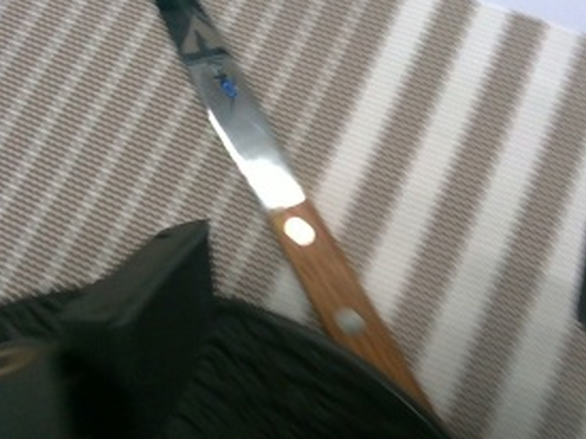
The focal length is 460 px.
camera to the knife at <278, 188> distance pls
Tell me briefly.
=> I'd estimate 0.139 m.
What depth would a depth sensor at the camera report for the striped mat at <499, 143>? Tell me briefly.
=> That's 0.131 m.
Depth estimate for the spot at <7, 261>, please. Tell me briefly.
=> That's 0.153 m.
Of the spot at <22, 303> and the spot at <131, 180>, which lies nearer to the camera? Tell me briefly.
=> The spot at <22, 303> is in front.
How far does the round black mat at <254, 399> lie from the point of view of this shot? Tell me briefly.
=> About 0.113 m from the camera.
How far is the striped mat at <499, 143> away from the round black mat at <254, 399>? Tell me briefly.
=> Best guess: 0.098 m.
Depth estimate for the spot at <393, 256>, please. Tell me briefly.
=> That's 0.130 m.
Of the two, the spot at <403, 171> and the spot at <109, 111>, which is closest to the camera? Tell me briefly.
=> That would be the spot at <403, 171>.
